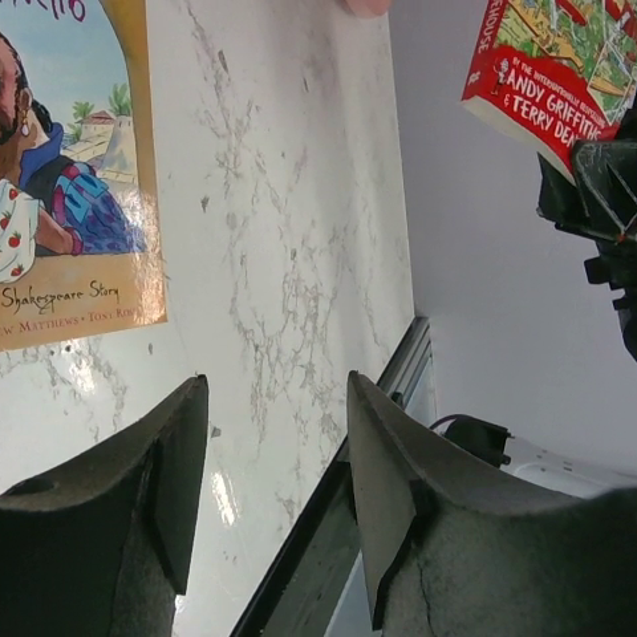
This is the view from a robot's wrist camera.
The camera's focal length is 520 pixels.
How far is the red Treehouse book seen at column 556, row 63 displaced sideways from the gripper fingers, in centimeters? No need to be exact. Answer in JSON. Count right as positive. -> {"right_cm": 17}
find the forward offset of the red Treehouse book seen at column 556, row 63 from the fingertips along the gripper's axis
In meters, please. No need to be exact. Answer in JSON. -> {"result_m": 0.23}
